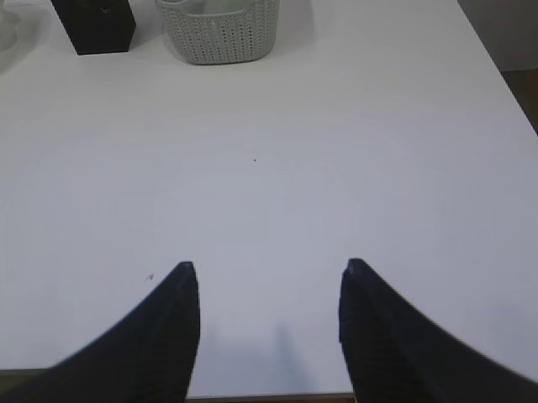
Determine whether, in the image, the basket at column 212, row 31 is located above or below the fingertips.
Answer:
The basket at column 212, row 31 appears above the fingertips in the image.
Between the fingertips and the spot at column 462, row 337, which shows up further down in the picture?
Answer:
In the picture, the spot at column 462, row 337 appears further down.
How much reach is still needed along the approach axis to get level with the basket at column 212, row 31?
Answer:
42.7 cm from the fingertips.
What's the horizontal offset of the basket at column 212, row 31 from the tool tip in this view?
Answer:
Should be 5.6 cm left.
